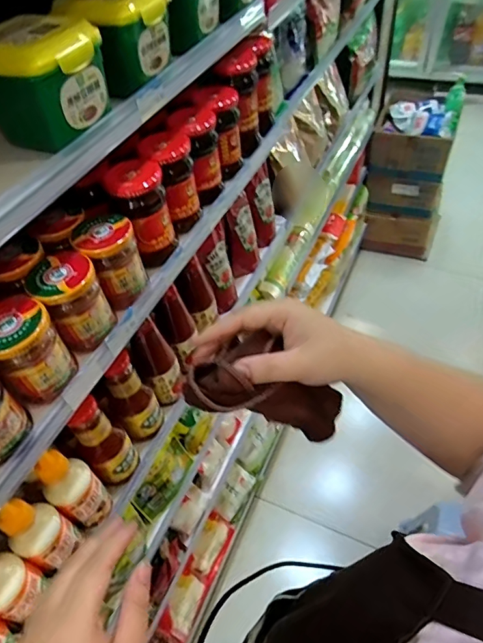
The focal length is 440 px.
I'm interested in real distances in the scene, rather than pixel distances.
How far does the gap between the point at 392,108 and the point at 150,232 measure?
1.770 meters

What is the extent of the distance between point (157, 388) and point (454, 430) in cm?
39.4

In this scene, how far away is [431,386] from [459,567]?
15.7cm

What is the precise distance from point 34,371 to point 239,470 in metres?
0.870

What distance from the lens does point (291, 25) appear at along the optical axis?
83.5 centimetres

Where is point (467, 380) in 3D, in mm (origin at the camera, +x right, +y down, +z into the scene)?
(187, 49, 367)

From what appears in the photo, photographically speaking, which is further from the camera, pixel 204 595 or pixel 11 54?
pixel 204 595

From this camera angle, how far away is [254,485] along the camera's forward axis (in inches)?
47.79

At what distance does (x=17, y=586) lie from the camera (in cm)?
44.4

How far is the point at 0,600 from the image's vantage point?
436 mm

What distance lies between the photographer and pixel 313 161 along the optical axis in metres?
1.142

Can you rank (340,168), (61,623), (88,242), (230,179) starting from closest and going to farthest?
(61,623) < (88,242) < (230,179) < (340,168)

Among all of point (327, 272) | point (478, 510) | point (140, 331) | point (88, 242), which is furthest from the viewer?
point (327, 272)

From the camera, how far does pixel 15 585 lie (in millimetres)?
443

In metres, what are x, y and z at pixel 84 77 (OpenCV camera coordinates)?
(-0.136, -0.212, 0.385)

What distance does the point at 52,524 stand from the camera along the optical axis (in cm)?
48.0

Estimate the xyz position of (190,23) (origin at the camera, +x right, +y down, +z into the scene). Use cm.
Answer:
(-6.0, -35.1, 52.2)

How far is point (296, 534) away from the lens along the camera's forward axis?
1317mm

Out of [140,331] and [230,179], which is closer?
[140,331]

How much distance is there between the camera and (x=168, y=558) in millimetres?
860

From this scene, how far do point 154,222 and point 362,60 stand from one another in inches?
42.82

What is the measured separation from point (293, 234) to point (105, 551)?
0.964 meters

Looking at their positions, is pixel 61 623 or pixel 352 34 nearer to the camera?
pixel 61 623
